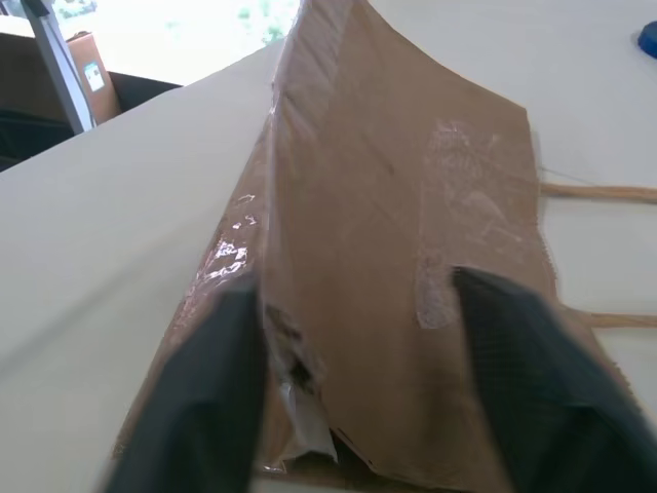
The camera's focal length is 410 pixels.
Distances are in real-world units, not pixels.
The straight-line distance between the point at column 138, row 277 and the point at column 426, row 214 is 12.1 cm.
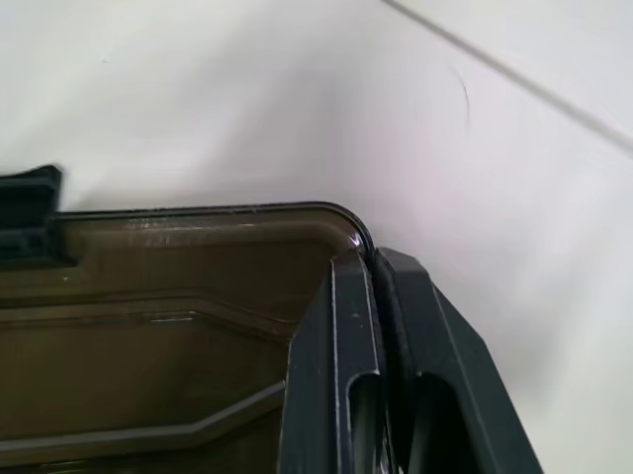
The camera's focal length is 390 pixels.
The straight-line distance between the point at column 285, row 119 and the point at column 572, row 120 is 9.6 cm.
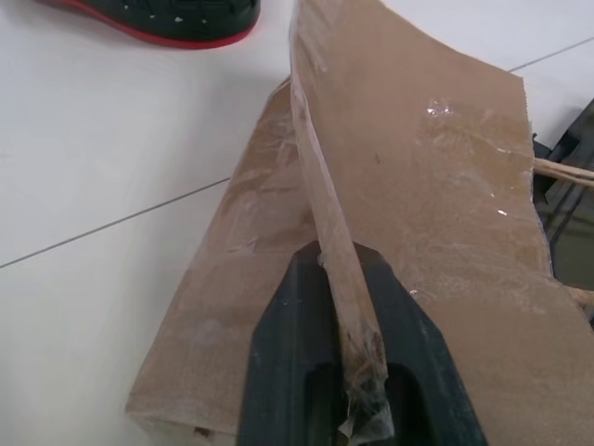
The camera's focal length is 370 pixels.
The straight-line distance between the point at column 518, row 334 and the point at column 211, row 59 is 24.5 cm.
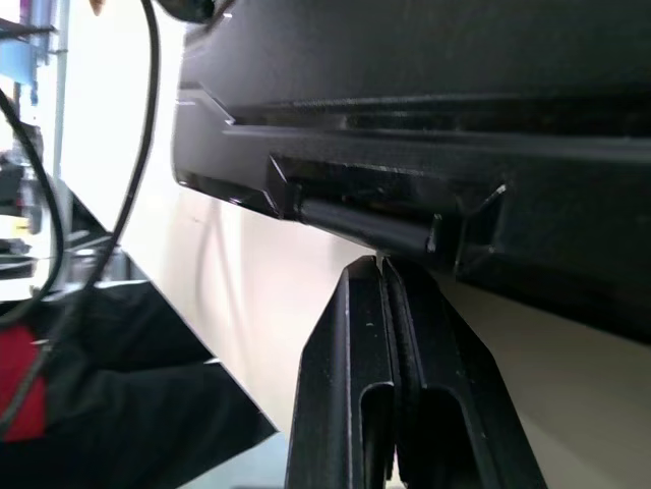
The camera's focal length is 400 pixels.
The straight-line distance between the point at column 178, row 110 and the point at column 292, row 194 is 6.2 cm.
